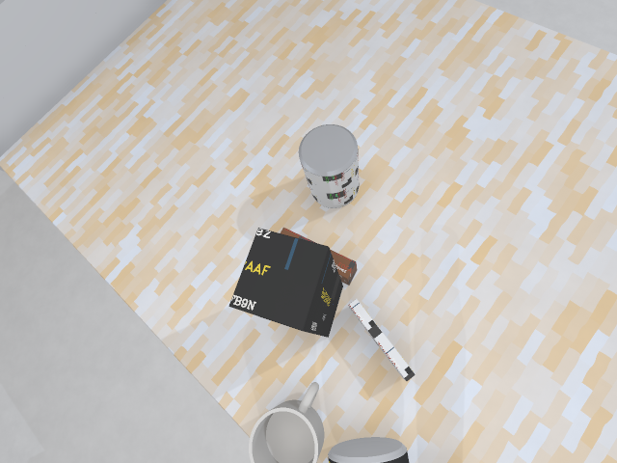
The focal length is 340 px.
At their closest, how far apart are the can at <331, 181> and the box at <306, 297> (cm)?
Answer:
10.6 cm.
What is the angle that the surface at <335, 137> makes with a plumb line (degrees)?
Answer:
90°.
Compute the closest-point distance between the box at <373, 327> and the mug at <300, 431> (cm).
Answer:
8.5 cm.
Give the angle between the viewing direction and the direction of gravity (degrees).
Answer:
21°.
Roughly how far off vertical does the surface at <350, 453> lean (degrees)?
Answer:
1°.
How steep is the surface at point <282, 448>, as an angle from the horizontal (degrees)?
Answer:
0°.
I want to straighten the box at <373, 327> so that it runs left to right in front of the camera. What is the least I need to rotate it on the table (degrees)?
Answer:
54°.
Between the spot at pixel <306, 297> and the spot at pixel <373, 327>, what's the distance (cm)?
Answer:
16.9 cm.
